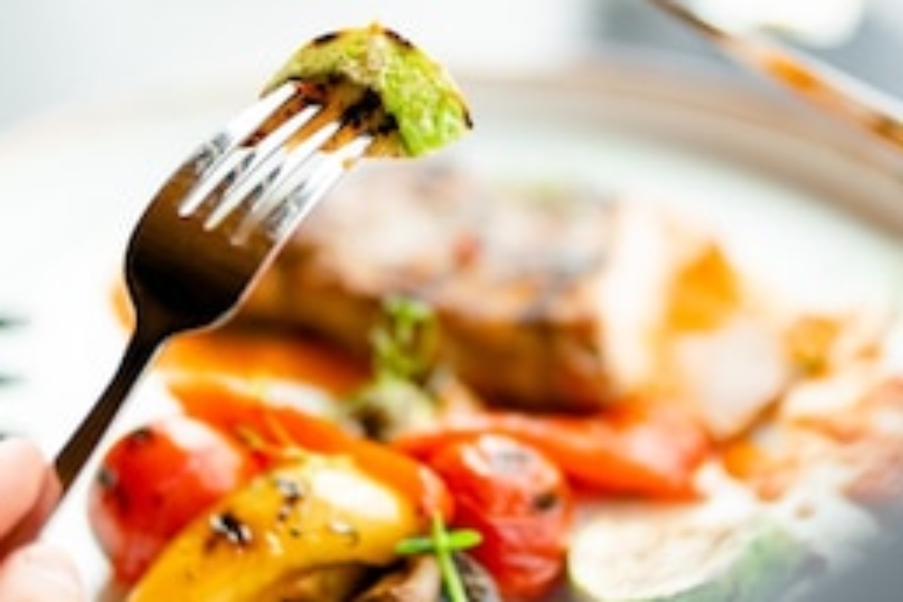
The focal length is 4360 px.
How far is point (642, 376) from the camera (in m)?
0.937
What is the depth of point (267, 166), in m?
0.813
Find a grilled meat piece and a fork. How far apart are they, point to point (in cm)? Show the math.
Grilled meat piece: at (491, 278), depth ≈ 95.7 cm
Fork: at (166, 306), depth ≈ 81.2 cm
Gap in the image plane ≈ 6.0 cm
Depth gap = 95.7 - 81.2 = 14.5 cm
Distance = sqrt(gap in the image plane^2 + depth gap^2) = sqrt(6.0^2 + 14.5^2) = 15.7 cm
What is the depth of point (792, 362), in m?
0.950
